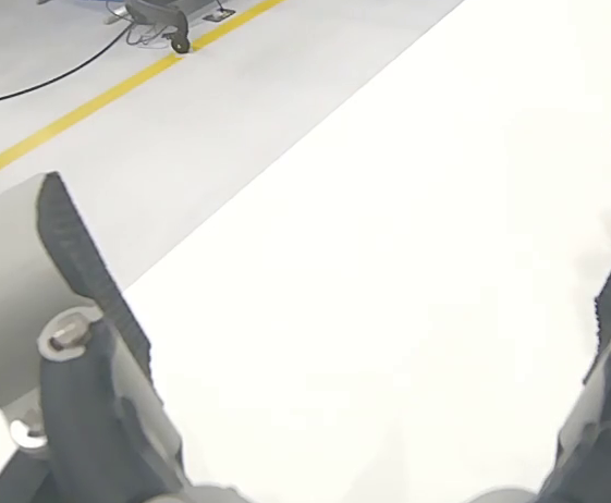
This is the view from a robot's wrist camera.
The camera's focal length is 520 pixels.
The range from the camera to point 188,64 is 200.4 centimeters.
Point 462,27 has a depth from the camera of 61.3 centimeters.
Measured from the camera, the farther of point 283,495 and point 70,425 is point 283,495.
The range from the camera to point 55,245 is 10.0 centimeters.
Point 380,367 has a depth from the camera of 32.9 centimeters.
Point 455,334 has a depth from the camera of 33.5 centimeters.
